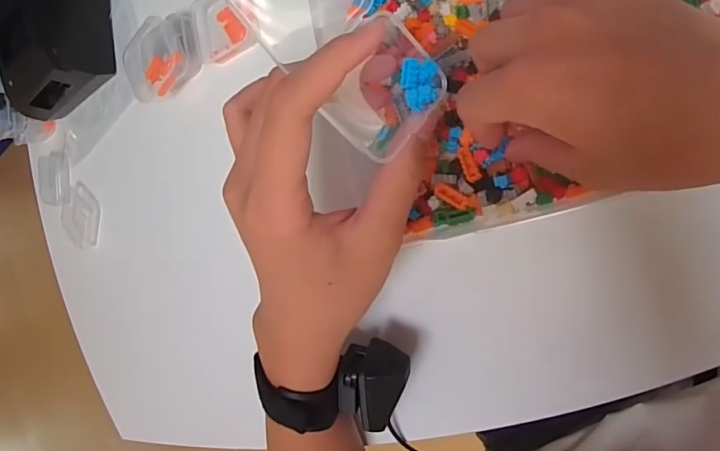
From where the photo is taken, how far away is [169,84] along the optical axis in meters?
0.374

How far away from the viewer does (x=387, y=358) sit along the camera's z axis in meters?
0.312

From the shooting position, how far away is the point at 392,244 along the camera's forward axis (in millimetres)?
243

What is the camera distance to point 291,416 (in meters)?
0.291

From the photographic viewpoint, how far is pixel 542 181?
0.862 feet

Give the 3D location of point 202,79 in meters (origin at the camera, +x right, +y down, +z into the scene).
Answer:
(-0.134, -0.111, 0.391)

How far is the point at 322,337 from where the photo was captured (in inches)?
10.50

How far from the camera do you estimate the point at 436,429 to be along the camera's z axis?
0.347m

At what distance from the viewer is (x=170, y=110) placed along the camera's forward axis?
417 millimetres

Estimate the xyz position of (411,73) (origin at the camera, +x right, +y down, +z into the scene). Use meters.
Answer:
(0.024, -0.072, 0.234)

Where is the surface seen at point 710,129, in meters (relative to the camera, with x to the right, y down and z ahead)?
(0.122, -0.030, 0.144)

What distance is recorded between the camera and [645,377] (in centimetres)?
27.8
